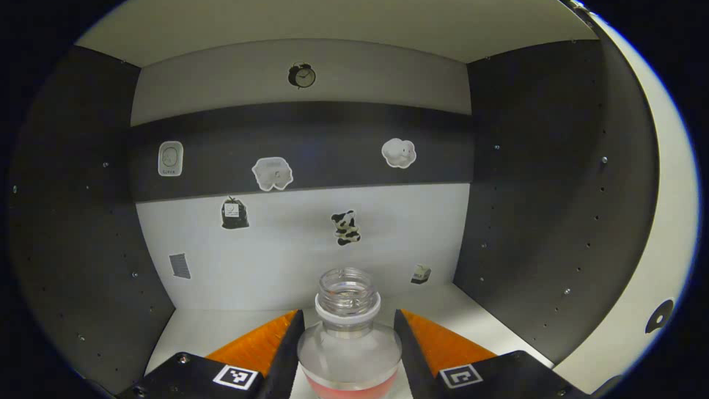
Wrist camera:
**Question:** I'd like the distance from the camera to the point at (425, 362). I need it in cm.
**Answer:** 7.6 cm

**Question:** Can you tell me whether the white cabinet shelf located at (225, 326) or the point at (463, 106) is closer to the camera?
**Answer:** the white cabinet shelf located at (225, 326)

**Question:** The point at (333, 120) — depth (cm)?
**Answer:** 26.2 cm

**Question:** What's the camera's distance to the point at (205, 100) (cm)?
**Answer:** 21.4 cm

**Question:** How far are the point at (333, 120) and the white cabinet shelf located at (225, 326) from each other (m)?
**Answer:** 0.349 m

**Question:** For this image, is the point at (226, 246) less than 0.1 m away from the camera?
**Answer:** no

